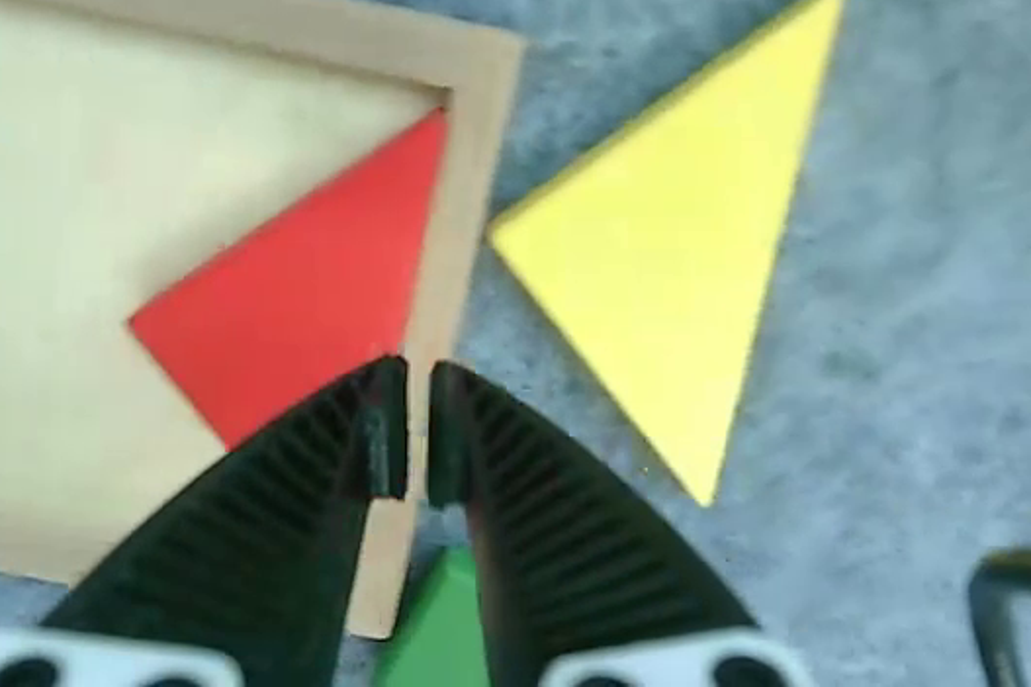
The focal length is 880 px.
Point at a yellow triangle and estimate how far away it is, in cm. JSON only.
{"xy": [679, 269], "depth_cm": 15.0}
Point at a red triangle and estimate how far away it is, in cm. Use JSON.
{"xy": [298, 298], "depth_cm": 15.2}
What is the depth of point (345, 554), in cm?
9.8
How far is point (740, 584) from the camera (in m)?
0.18
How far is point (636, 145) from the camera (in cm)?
14.5
